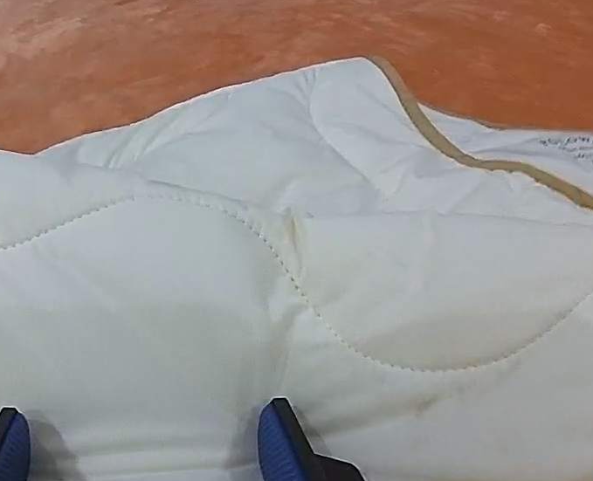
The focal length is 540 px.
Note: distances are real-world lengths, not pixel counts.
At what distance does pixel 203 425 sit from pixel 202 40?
0.281 metres

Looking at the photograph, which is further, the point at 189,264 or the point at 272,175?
the point at 272,175

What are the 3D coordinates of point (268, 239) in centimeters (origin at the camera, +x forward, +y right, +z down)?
(14.1, -0.7, 0.0)

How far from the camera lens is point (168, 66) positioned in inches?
11.93

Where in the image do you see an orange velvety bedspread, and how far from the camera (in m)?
(56, 50), 0.344 m

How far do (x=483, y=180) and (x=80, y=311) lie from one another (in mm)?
135

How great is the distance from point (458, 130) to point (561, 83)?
0.134 metres

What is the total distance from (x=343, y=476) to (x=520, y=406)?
2.06 inches

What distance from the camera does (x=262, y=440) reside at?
110mm

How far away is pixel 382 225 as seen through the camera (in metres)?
0.149

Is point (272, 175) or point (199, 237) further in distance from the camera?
point (272, 175)

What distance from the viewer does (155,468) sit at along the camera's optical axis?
4.26 inches

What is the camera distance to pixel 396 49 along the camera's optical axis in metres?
0.318

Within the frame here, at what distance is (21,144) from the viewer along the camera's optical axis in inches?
9.47

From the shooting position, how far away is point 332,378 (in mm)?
123

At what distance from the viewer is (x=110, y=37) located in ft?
1.161

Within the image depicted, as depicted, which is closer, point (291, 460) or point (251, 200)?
point (291, 460)

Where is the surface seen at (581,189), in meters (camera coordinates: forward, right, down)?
(0.184, 0.109, -0.021)
